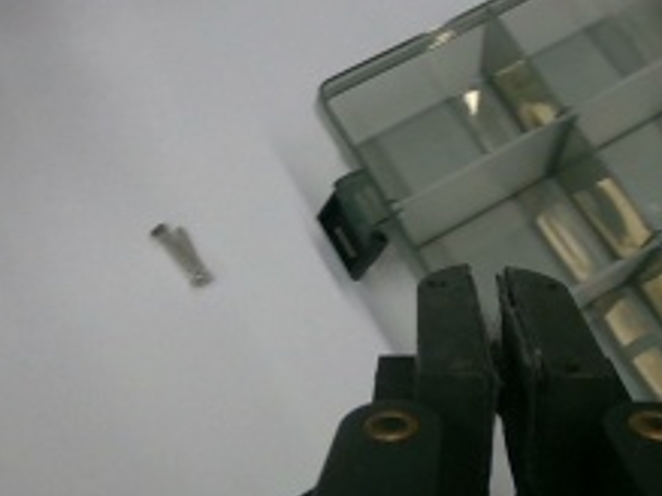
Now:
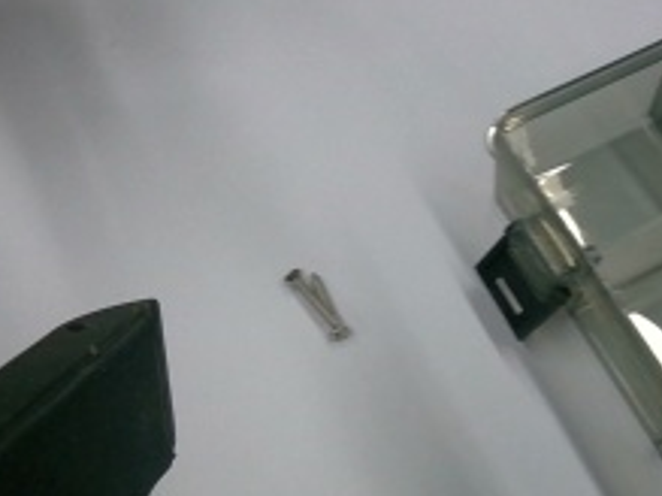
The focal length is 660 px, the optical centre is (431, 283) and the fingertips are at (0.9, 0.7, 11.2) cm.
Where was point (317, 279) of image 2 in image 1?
[182, 233]
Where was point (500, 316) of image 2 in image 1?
[338, 260]
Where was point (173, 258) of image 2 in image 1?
[48, 219]
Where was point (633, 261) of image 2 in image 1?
[447, 209]
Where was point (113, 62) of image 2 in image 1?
out of view
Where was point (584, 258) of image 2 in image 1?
[391, 210]
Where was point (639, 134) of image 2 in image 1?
[472, 92]
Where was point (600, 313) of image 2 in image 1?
[407, 256]
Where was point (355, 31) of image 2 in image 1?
out of view
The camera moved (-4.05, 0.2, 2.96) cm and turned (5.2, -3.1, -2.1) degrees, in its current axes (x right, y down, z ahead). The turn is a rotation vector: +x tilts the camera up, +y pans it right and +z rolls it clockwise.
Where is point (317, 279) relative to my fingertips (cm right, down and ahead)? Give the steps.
Match in image 1: (182, 233)
Lens distortion: small
With the camera's turn undone = (182, 233) rotated by (-5.2, 3.1, 2.1) degrees = (224, 285)
Parallax in x = 224 - 317 = -93 px
Pixels from centre = 224 - 431 = -207 px
Depth = (focal length * move right - pixels from centre * move ahead) / parallax = (660 * (-4.05) - (-207) * 2.96) / (-93) = (-2673 - (-612.72)) / (-93) = -2060.28 / (-93) = 22.2 cm
Right of the camera = (x - centre x) * depth / focal length = (317 - 431) * 22.2 / 660 = -3.8 cm
Down from the camera = (y - centre y) * depth / focal length = (279 - 283) * 22.2 / 660 = -0.1 cm
From the fingertips = (right, down, depth) - fingertips = (-3.8, -0.1, 22.2) - (0.9, 0.7, 11.2) = (-4.7, -0.8, 11.0) cm
Between the fingers? no
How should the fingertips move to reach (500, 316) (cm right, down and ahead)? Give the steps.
Match in image 1: (338, 260)
Lens distortion: small
With the camera's turn undone = (338, 260) rotated by (-5.2, 3.1, 2.1) degrees = (374, 317)
Parallax in x = 374 - 500 = -126 px
Pixels from centre = 374 - 431 = -57 px
Depth = (focal length * move right - pixels from centre * move ahead) / parallax = (660 * (-4.05) - (-57) * 2.96) / (-126) = (-2673 - (-168.72)) / (-126) = -2504.28 / (-126) = 19.9 cm
Right of the camera = (x - centre x) * depth / focal length = (500 - 431) * 19.9 / 660 = 2.1 cm
Down from the camera = (y - centre y) * depth / focal length = (316 - 283) * 19.9 / 660 = 1.0 cm
From the fingertips = (right, down, depth) - fingertips = (2.1, 1.0, 19.9) - (0.9, 0.7, 11.2) = (1.2, 0.3, 8.7) cm
Between the fingers? no
